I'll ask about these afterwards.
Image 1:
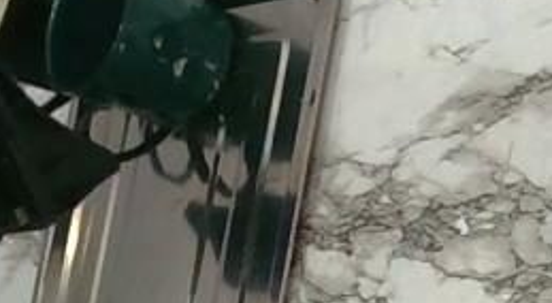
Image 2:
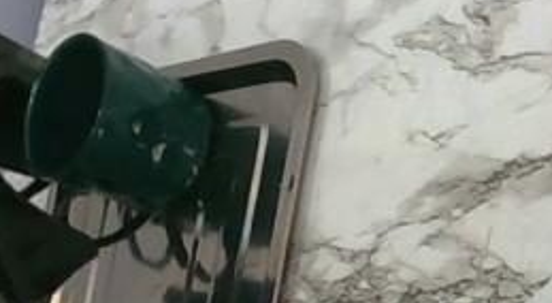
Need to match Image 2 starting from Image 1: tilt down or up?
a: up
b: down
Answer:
a
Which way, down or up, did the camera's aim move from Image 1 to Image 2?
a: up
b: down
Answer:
a
